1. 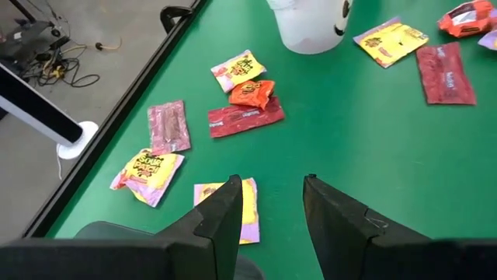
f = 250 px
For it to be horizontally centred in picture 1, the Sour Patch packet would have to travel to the right.
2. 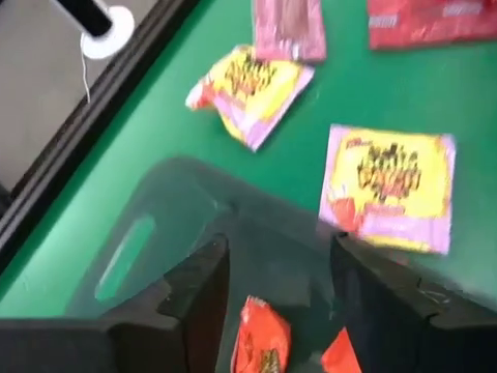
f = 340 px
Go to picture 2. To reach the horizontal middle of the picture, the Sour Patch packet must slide left.
